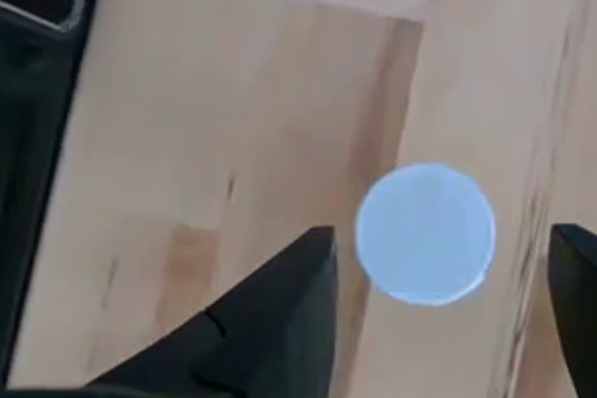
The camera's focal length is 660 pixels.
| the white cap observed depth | 0.122 metres |
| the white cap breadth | 0.026 metres |
